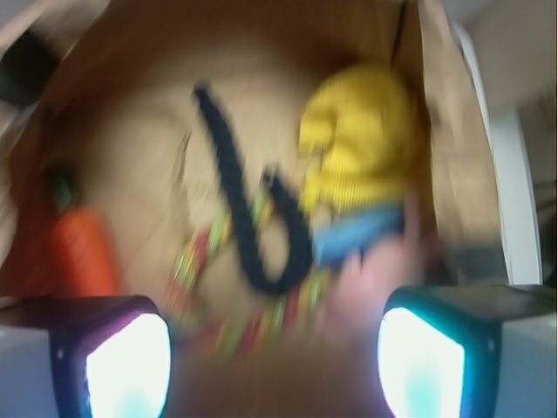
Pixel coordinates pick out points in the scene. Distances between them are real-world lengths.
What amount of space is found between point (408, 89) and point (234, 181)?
0.13m

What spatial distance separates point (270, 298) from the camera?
0.20 m

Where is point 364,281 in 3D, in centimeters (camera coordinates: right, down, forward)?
(6.2, 4.3, 17.9)

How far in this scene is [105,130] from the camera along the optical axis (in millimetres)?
202

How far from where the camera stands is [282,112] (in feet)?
0.71

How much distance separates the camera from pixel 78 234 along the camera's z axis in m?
0.18

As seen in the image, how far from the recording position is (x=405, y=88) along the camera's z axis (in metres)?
0.17

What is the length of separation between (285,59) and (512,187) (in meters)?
0.22

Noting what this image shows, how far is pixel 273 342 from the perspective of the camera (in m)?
0.20

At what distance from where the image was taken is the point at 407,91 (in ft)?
0.55

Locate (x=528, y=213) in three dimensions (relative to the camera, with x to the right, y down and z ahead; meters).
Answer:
(0.231, 0.001, 0.231)

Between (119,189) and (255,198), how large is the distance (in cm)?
9.7

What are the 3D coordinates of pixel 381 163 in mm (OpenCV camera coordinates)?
(75, -32, 183)

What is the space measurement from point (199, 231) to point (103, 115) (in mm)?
110

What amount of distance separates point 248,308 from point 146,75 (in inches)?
7.17

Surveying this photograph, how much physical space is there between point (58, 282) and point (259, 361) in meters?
0.14

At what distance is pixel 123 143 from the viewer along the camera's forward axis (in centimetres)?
20.4

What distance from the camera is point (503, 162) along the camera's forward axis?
9.09 inches
